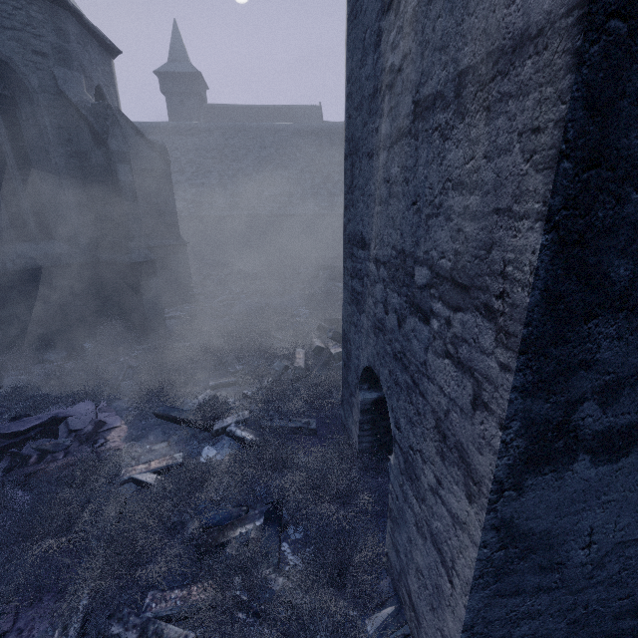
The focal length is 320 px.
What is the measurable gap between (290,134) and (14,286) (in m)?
21.8

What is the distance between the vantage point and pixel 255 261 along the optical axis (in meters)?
19.2

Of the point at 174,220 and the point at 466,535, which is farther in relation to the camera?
the point at 174,220

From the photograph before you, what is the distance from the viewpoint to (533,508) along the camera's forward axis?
1.57 metres

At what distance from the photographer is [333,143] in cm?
2345

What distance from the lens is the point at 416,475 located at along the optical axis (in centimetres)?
235

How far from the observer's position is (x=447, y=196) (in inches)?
67.4

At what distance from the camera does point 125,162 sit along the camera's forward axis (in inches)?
283

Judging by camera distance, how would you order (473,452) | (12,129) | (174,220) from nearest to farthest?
(473,452) → (12,129) → (174,220)

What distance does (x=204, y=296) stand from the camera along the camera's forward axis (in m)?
12.8

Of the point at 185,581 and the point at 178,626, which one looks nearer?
the point at 178,626

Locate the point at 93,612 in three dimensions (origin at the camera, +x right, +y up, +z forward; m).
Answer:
(-2.03, -2.64, 2.87)

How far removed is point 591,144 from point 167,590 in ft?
13.8

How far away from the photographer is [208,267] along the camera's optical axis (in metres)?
17.0

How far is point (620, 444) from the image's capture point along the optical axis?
4.93ft

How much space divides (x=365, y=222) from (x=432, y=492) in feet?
8.06

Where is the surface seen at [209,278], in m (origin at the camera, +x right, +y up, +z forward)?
(-4.86, 1.80, 14.20)

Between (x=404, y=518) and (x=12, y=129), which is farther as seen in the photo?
(x=12, y=129)

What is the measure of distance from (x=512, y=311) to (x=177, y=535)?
391cm

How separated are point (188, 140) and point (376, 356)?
2540cm

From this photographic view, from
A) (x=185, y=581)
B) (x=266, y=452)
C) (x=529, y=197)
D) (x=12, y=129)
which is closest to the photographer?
(x=529, y=197)

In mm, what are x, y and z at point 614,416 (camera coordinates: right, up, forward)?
(1335, -439, 1440)

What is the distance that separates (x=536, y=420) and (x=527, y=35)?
1.48m
